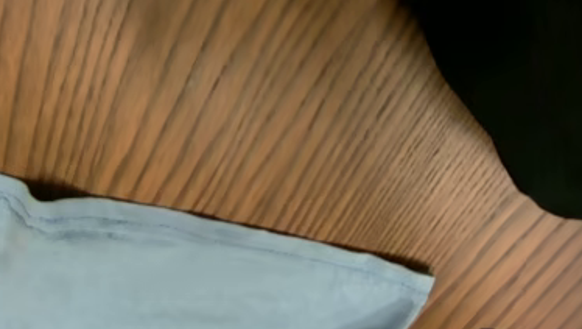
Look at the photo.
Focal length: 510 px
**How far back from the lens is pixel (187, 166) in cm? Reply in plain English.**
I'd estimate 20.7 centimetres.

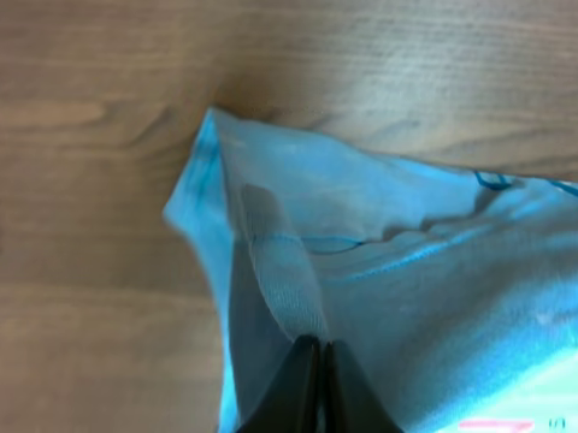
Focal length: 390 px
**How far back from the lens is pixel (574, 215) in cm? Reply in plain English.**
I'd estimate 22.7 centimetres.

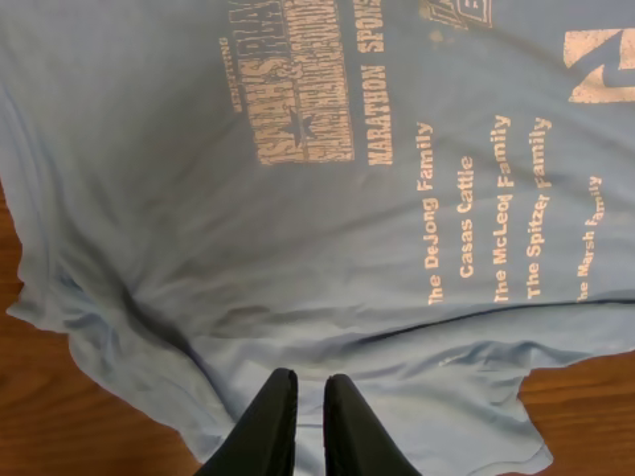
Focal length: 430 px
**How far back from the lens is pixel (499, 336) in cm? Reply in plain English.**
I'd estimate 26.4 centimetres.

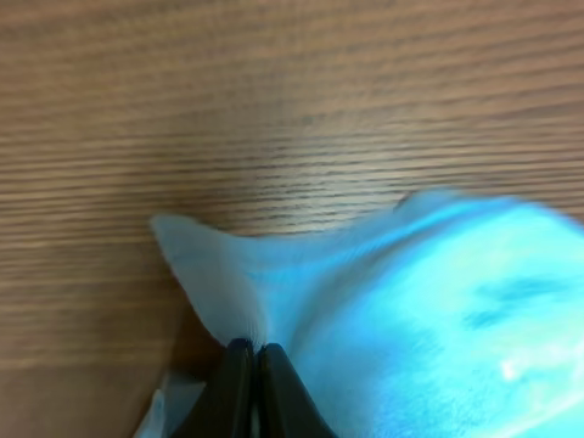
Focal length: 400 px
**How far back from the lens is pixel (503, 354) in cm? Reply in plain English.**
I'd estimate 13.9 centimetres.

